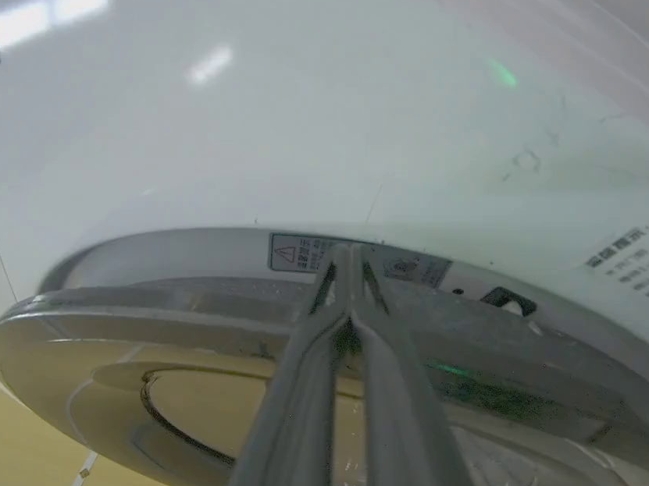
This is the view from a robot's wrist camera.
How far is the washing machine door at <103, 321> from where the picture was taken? Around 5.4 inches.
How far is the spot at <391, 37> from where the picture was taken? Around 3.4 inches.
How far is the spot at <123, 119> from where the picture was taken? Around 4.9 inches.
